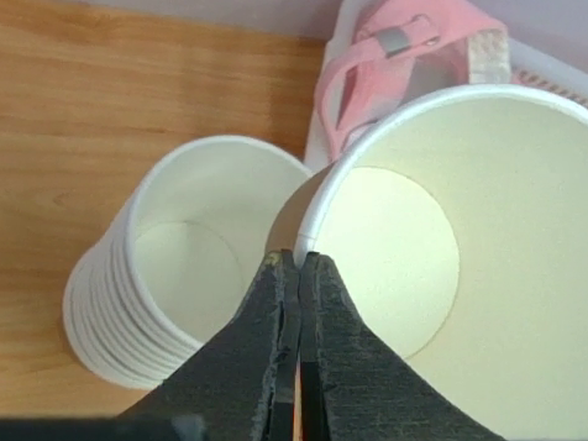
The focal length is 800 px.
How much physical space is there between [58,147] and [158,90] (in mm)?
86

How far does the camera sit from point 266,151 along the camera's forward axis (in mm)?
331

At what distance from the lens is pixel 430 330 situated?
218 mm

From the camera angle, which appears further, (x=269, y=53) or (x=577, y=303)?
(x=269, y=53)

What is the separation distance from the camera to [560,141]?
0.172 metres

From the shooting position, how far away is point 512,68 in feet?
2.012

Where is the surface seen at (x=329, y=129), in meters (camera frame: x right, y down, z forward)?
(0.022, -0.059, 0.507)

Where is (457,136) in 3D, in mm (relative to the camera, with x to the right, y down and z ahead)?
(38, -20, 185)

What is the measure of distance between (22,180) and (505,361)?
0.409 metres

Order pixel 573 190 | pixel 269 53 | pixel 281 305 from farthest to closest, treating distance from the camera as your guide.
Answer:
pixel 269 53 → pixel 573 190 → pixel 281 305

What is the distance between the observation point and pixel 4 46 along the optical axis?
54.5 cm

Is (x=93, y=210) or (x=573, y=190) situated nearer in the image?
(x=573, y=190)

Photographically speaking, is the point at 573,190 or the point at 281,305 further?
the point at 573,190

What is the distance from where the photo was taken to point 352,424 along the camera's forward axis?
7.5cm

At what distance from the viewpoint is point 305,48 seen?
25.67 inches

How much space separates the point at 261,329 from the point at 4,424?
0.070 m

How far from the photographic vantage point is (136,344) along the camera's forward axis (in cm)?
34.6

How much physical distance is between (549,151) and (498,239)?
3.5 centimetres

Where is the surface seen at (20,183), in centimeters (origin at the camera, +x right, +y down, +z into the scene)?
(-18.0, -2.5, 52.9)

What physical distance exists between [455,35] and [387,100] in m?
0.069

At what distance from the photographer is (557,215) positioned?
7.38 inches

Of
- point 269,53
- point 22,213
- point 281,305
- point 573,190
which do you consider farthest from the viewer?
point 269,53

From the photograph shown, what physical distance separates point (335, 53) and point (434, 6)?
0.073m
